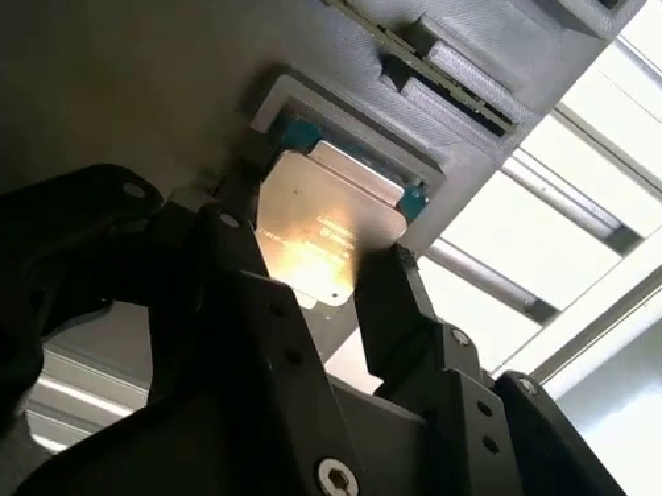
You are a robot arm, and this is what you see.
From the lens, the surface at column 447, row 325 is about 0.127 m away.
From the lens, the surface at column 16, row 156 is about 0.153 m away.
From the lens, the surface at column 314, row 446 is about 0.065 m away.
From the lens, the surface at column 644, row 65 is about 0.161 m away.
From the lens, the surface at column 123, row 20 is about 0.136 m away.
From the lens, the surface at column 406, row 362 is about 0.126 m away.
